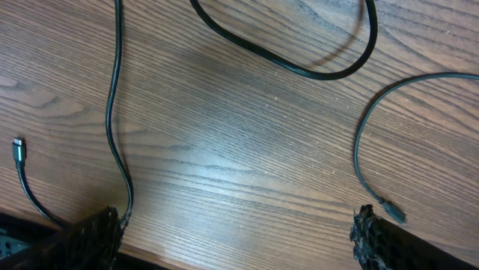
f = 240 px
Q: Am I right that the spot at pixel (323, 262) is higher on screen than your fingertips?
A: no
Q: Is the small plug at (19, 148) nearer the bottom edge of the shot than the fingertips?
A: no
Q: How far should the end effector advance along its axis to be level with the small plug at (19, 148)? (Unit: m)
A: 0.165 m
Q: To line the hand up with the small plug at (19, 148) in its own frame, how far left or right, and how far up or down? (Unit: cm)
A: 24.9 cm to the left, then 6.0 cm down
